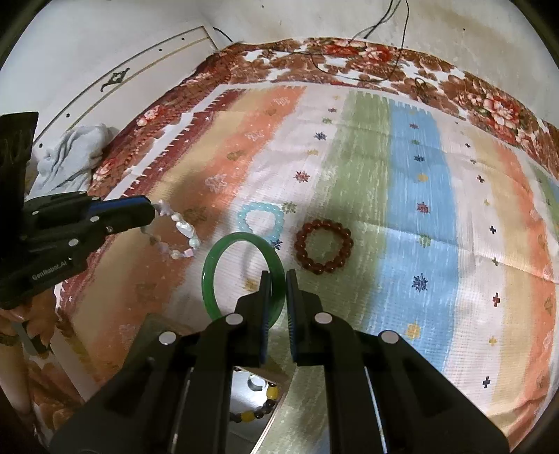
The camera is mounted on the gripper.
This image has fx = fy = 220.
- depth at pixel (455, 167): 11.4in.
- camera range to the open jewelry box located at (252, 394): 6.7in.
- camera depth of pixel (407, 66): 20.0in.
